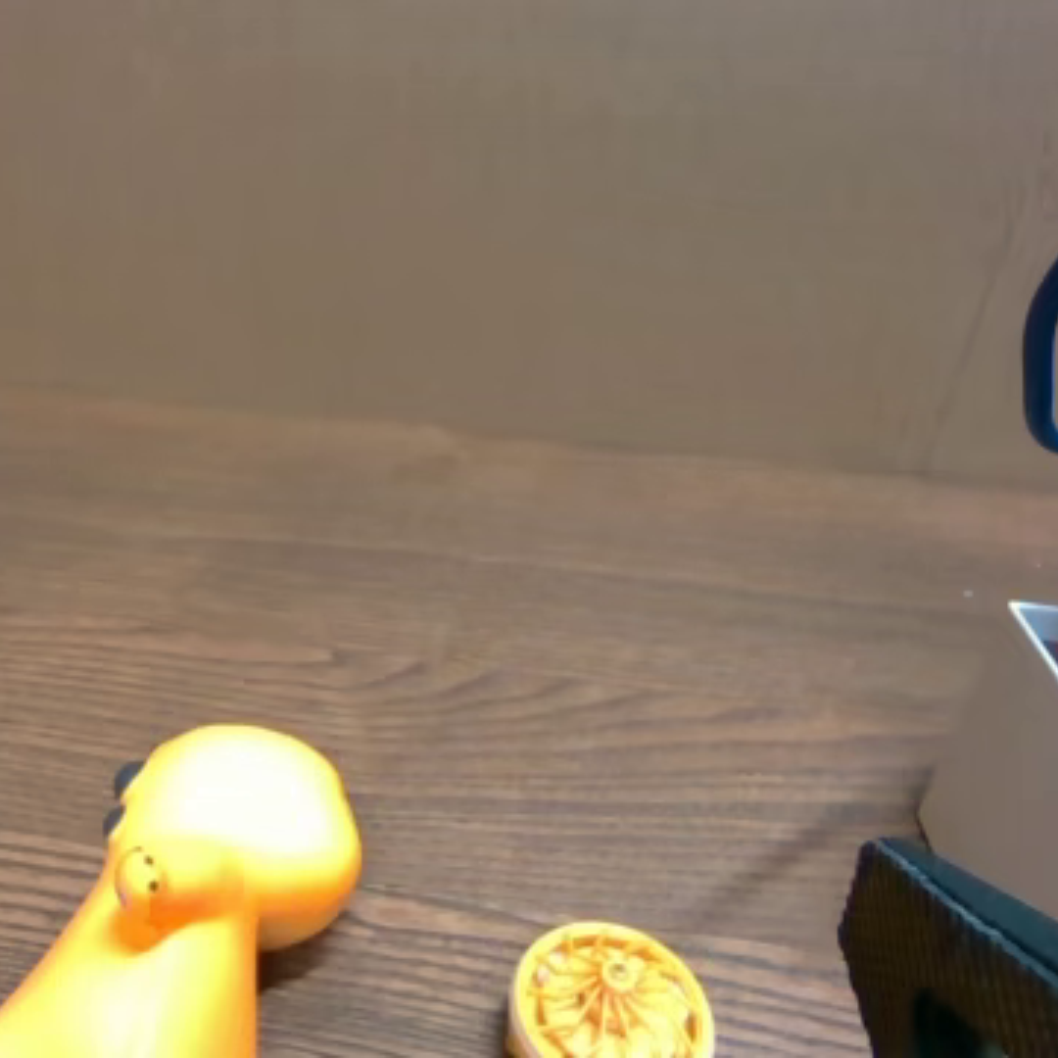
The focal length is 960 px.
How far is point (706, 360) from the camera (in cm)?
57.2
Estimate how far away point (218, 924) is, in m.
0.221
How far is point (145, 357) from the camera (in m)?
0.631
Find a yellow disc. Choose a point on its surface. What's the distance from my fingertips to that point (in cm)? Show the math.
Where the fingertips would meet: at (379, 870), depth ~ 9.5 cm
Yellow disc: at (603, 988), depth ~ 25.0 cm
Forward = object depth - fingertip depth = 25.0 - 9.5 = 15.5 cm
Right of the fingertips ~ 5.8 cm
Down from the fingertips ~ 8.6 cm
Straight-line distance = sqrt(forward**2 + right**2 + down**2) = sqrt(15.5**2 + 5.8**2 + 8.6**2) = 18.7 cm
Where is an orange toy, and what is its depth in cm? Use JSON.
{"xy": [230, 847], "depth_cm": 23.9}
